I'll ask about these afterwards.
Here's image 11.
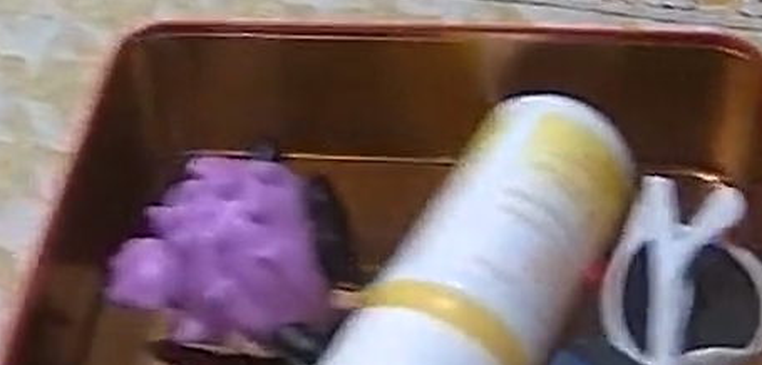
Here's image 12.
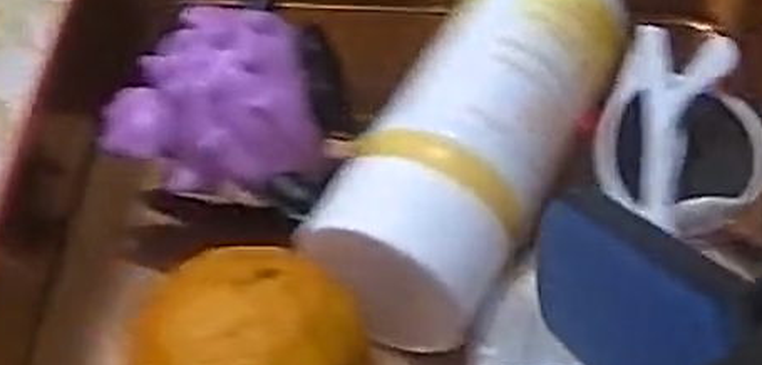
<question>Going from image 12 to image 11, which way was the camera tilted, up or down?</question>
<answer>Up</answer>
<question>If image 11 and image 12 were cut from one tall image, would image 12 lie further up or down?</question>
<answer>Down</answer>
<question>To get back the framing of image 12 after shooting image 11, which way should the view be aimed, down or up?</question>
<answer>Down</answer>
